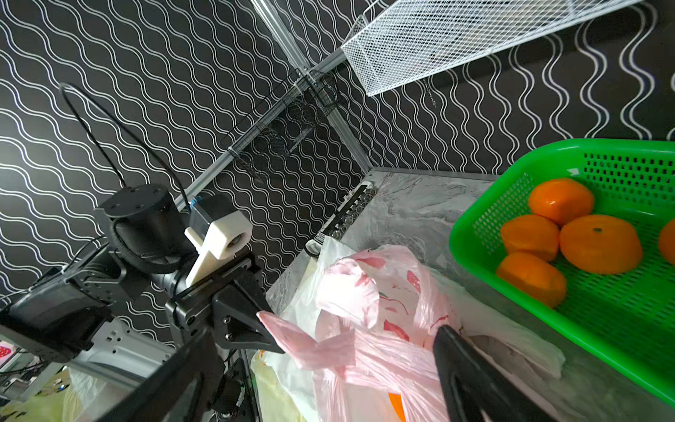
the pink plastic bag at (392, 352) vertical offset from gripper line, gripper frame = 10.8cm down
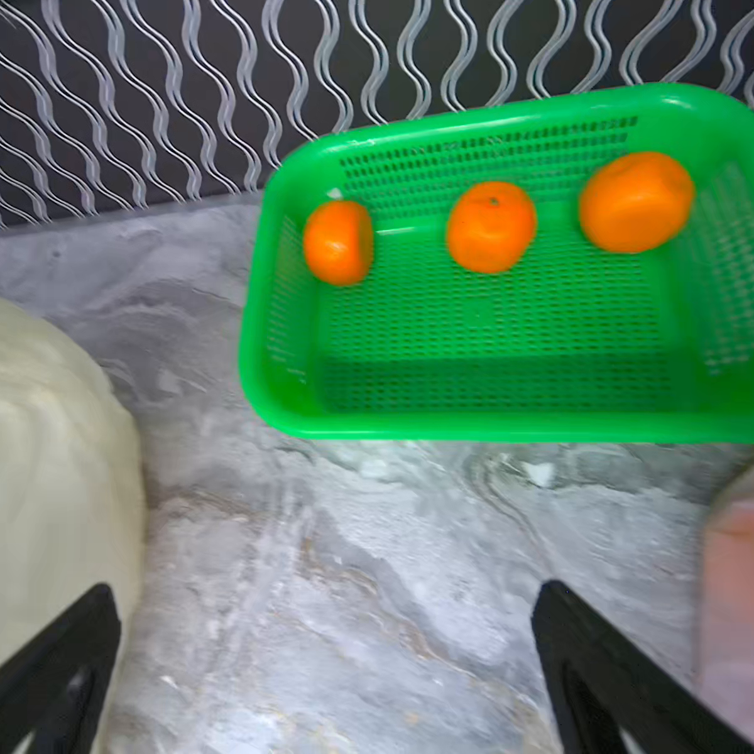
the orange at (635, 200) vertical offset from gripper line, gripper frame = 5.1cm up
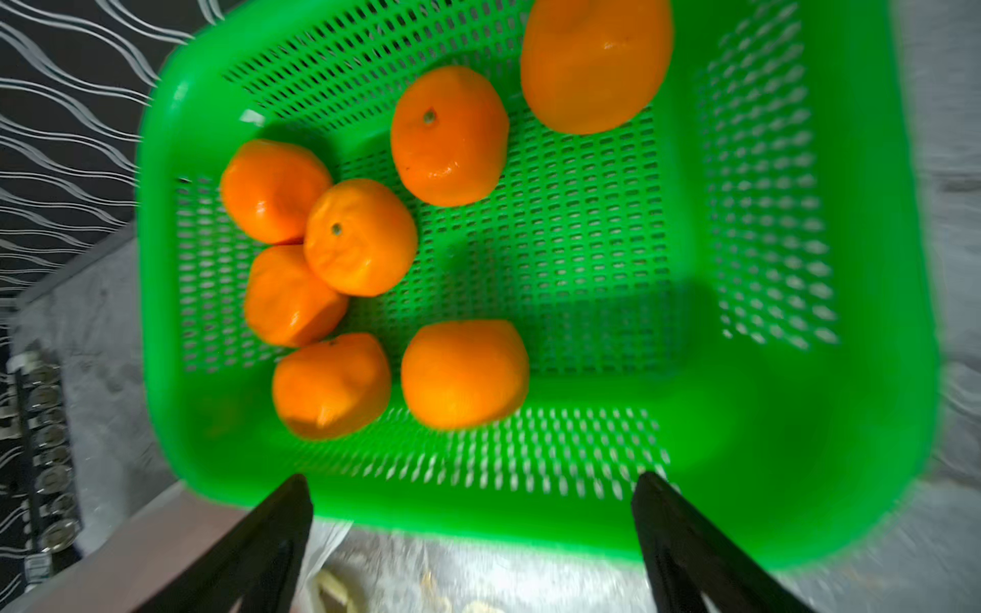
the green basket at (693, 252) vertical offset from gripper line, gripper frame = 2.4cm up
